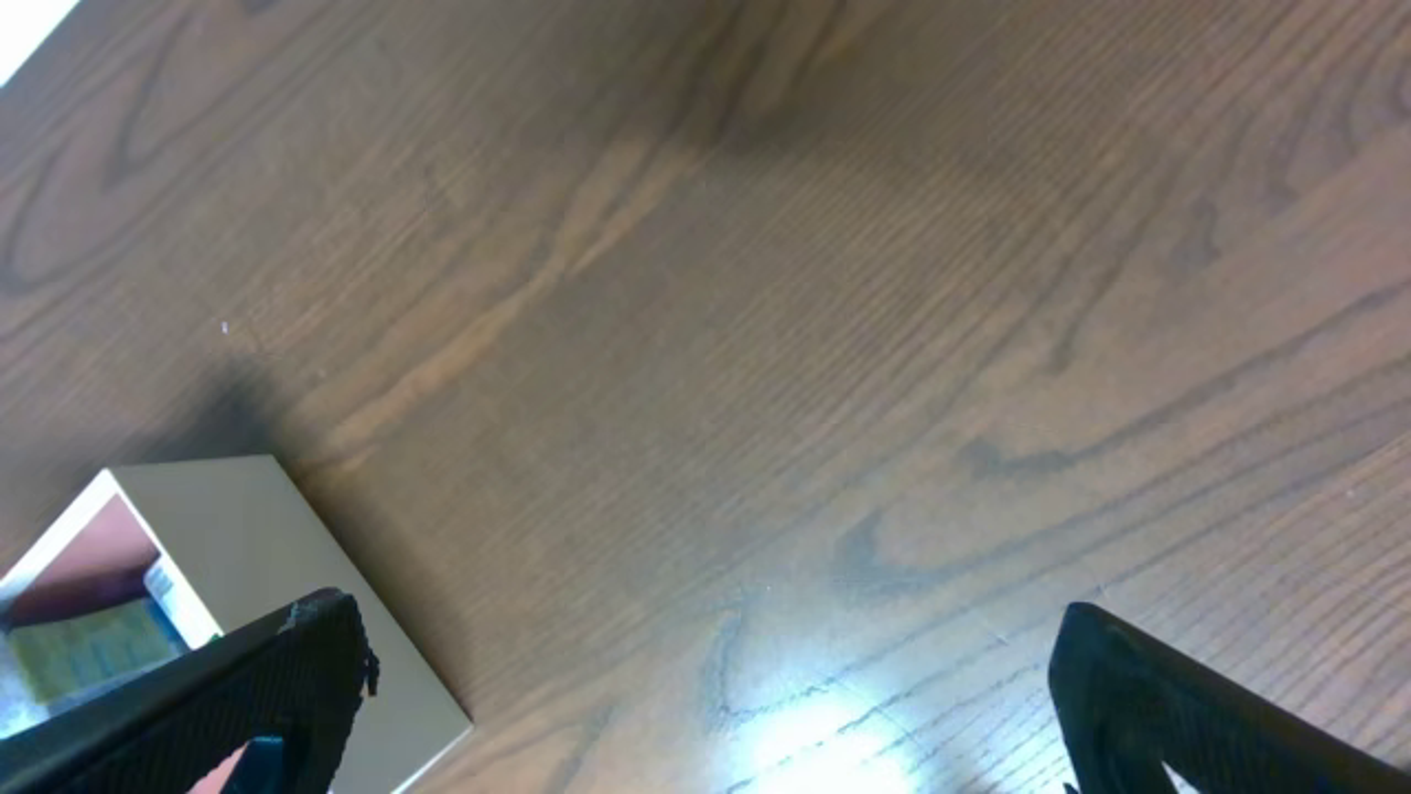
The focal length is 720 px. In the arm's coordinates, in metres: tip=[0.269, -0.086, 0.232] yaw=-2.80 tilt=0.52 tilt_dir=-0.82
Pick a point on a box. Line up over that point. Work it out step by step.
Box: at (199, 530)
Spot straight below the gripper: (819, 492)
Offset right in the picture ~ -0.274 m
Offset up in the picture ~ -0.018 m
Picture right, in the arm's axes = (cos(yaw), sin(yaw)) = (cos(-2.80), sin(-2.80)) = (-0.942, -0.335)
Picture up, in the arm's axes = (-sin(yaw), cos(yaw)) = (0.335, -0.942)
Move = offset right * picture right + offset up * picture up = -0.274 * (-0.942, -0.335) + (-0.018) * (0.335, -0.942) = (0.252, 0.109) m
New position = tip + move = (0.269, -0.086) + (0.252, 0.109) = (0.521, 0.023) m
Distance to move = sqrt(0.252**2 + 0.109**2) = 0.275 m
Lined up before moving (within 0.02 m)? 0.275 >= 0.02, so no
